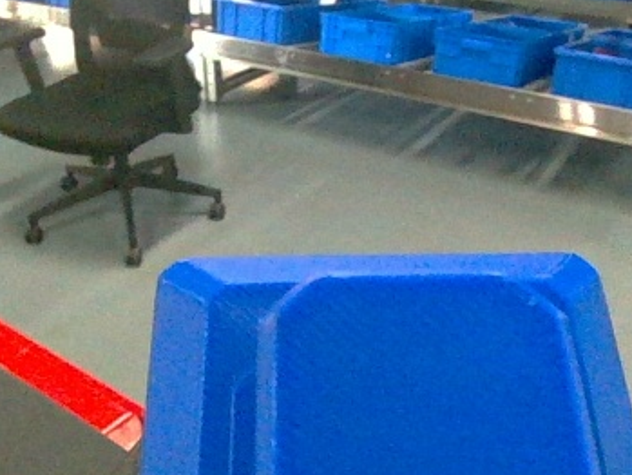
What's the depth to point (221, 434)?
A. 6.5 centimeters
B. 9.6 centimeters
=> A. 6.5 centimeters
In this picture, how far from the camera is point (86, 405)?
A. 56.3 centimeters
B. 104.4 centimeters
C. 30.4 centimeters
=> A. 56.3 centimeters
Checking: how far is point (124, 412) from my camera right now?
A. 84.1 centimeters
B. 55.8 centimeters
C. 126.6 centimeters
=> B. 55.8 centimeters
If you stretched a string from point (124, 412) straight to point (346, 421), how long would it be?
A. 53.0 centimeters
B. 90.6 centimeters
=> A. 53.0 centimeters
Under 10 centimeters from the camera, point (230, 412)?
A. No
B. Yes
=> B. Yes
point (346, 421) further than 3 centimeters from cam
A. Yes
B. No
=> A. Yes
